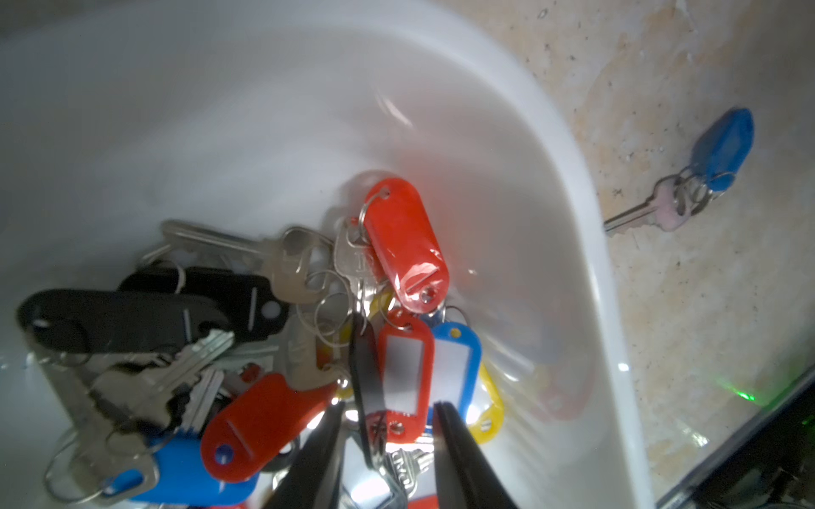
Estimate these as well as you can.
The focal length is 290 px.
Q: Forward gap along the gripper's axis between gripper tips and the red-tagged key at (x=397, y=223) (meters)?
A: 0.029 meters.
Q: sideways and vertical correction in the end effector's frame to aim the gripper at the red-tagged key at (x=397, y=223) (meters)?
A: Left by 0.001 meters / up by 0.053 meters.
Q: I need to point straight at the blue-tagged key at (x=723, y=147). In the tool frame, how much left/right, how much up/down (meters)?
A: Right by 0.165 meters / up by 0.069 meters.
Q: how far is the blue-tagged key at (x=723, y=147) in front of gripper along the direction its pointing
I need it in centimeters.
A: 8.9 centimeters.
